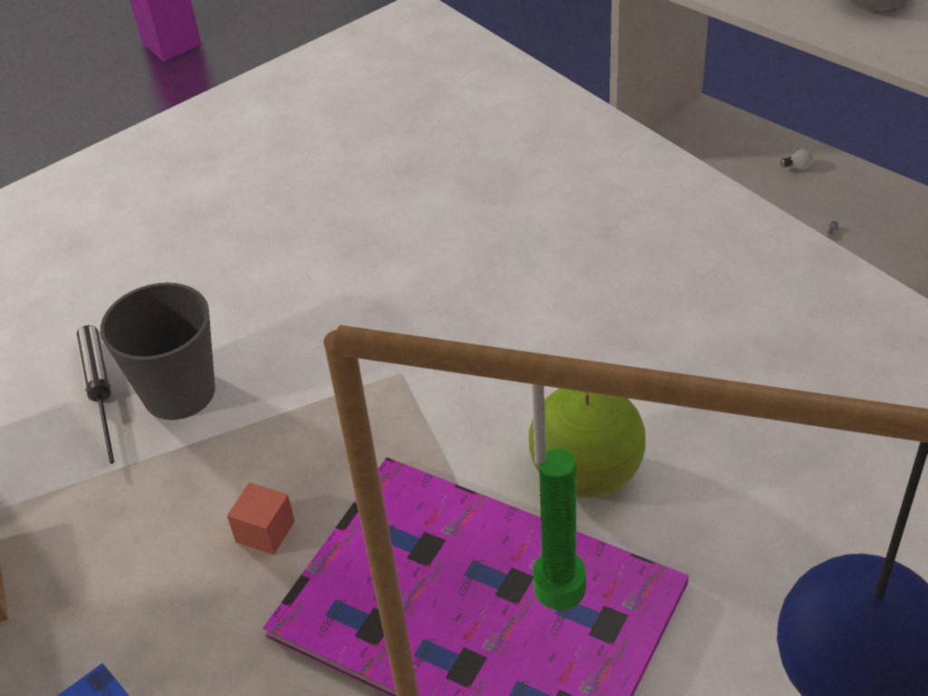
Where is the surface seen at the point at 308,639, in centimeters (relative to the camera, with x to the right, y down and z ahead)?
(-10.3, 19.4, 84.9)

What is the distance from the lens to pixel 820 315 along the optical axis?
104.2 cm

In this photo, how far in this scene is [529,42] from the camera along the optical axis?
103.94 inches

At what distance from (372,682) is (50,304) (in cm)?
48.3

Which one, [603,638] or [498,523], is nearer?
[603,638]

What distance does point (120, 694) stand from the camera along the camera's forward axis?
2.711 feet

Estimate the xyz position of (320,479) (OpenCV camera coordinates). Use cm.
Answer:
(-10.7, 9.9, 95.6)

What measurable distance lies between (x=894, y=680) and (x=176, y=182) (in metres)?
0.951

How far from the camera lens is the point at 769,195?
1769mm

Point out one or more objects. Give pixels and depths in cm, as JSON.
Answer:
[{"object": "book", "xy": [476, 601], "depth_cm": 86.1}, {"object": "cup", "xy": [158, 333], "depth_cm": 102.1}]

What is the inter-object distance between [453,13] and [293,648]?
2.594 ft

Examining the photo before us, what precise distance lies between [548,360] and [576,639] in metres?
0.505

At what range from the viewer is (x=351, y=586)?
87.6 centimetres

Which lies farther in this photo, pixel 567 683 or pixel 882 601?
pixel 567 683

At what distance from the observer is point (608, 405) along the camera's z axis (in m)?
0.890

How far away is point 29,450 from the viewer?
99.7 centimetres

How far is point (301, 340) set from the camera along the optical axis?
106.2 cm

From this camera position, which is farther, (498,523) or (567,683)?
(498,523)
